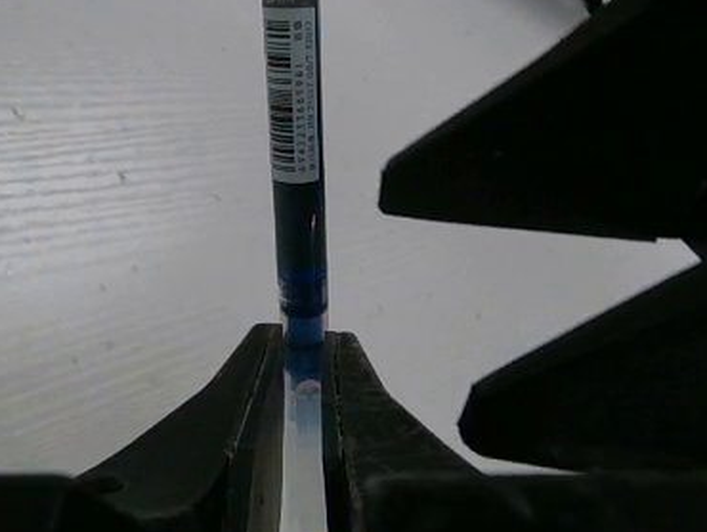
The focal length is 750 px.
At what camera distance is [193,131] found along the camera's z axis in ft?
0.97

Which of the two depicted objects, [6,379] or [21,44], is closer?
[6,379]

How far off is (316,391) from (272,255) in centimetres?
16.0

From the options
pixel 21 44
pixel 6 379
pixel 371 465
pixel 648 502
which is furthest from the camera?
pixel 21 44

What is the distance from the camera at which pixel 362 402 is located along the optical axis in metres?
0.10

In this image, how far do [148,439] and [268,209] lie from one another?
0.23 metres

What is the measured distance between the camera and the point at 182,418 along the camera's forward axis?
0.316 feet

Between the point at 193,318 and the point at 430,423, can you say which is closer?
the point at 193,318

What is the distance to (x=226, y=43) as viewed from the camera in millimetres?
317

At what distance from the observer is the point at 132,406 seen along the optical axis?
0.25 meters

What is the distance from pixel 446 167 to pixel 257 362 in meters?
0.07

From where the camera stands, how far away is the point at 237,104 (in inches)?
12.33

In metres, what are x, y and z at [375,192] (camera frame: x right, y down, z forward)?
(0.010, -0.035, 0.355)

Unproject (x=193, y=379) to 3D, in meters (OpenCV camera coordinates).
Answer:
(-0.058, 0.041, 0.271)

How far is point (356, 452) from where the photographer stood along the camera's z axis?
85mm

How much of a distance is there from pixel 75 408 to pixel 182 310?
0.05 meters

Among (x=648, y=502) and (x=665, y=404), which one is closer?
(x=648, y=502)

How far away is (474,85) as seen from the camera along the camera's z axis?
1.411ft

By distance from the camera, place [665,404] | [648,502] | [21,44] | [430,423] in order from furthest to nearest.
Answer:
[430,423]
[21,44]
[665,404]
[648,502]

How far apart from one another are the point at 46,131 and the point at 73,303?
6.1 cm

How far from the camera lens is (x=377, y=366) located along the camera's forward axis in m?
0.33

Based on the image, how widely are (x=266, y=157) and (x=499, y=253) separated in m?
0.15

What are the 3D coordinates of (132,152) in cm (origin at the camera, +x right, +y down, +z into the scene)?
(-8.2, -4.2, 27.6)
